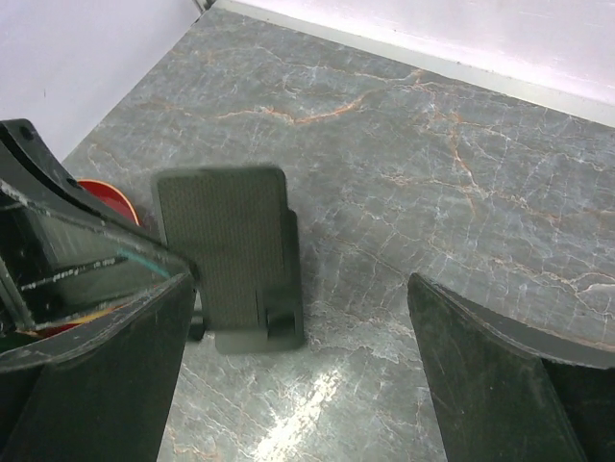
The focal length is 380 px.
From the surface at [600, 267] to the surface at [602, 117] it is 13 cm.
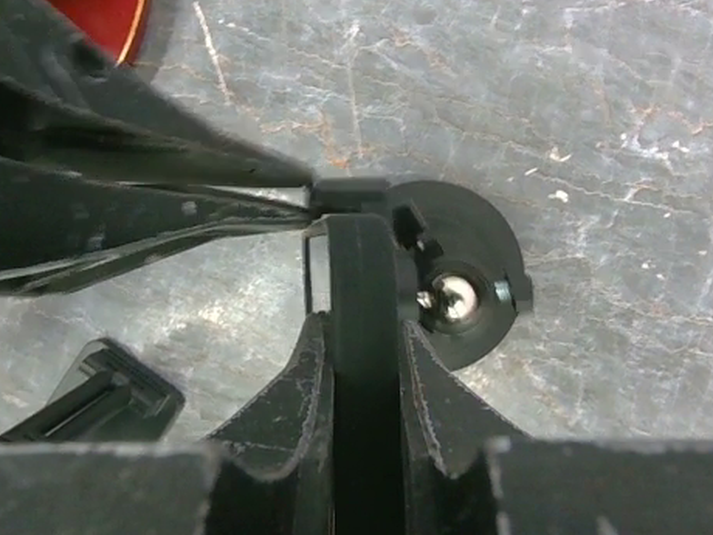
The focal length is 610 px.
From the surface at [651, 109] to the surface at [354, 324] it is 32 cm.
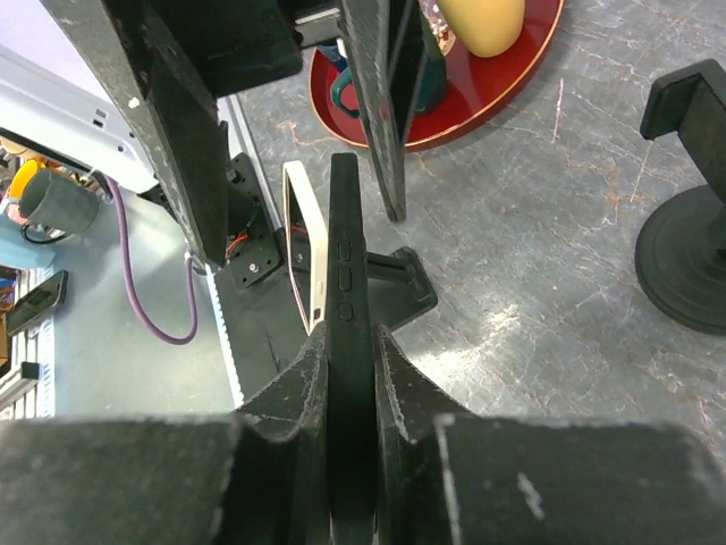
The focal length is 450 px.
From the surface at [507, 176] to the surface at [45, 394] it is 75 cm.
